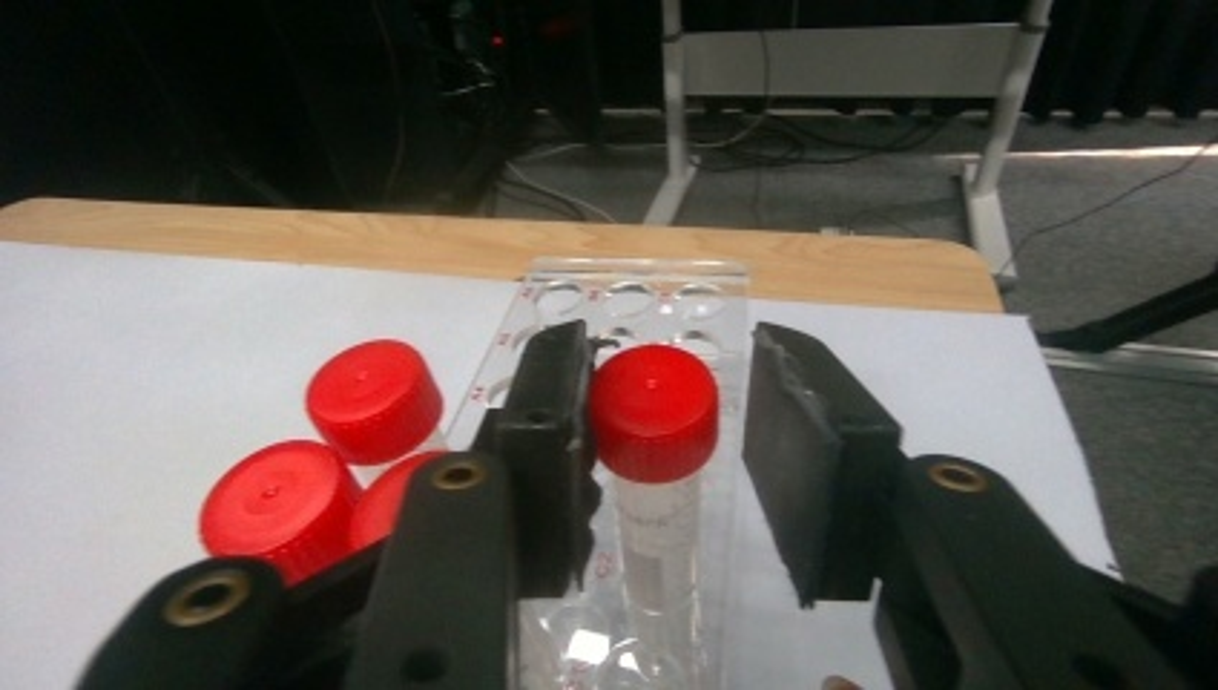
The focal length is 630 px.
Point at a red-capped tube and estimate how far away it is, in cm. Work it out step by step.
Position in the image: (653, 412)
Opposite edges: (654, 346), (654, 481)
Size in the image = 481 − 346 = 135 px
Actual size ≈ 1.9 cm
Distance = focal length × actual size ÷ size in the image = 630 × 1.9 ÷ 135 = 8.9 cm
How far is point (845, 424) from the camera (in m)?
0.070
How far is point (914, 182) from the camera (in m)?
1.606
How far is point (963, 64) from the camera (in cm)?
135.0
